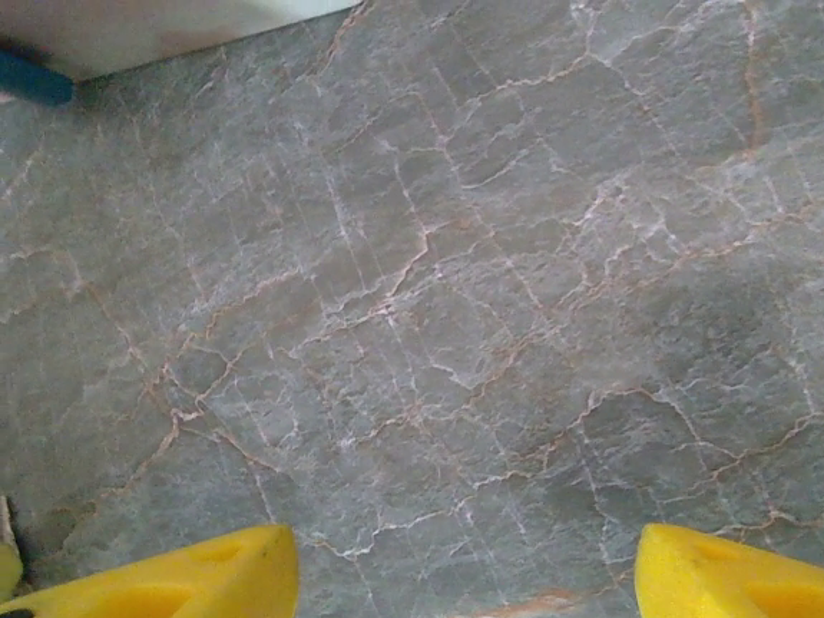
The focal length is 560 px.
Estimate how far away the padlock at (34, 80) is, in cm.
17.2
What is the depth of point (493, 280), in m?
0.139
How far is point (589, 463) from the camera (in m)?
0.131
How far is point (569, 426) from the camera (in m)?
0.133
